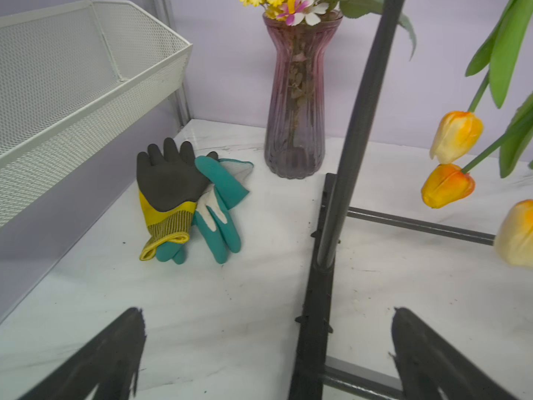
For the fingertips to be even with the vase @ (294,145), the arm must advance 30 cm.
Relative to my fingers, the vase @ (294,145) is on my right.
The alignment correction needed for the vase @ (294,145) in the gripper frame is 4 cm right and 4 cm down.
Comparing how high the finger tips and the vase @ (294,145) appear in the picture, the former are lower.
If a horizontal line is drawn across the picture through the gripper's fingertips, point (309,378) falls below it.
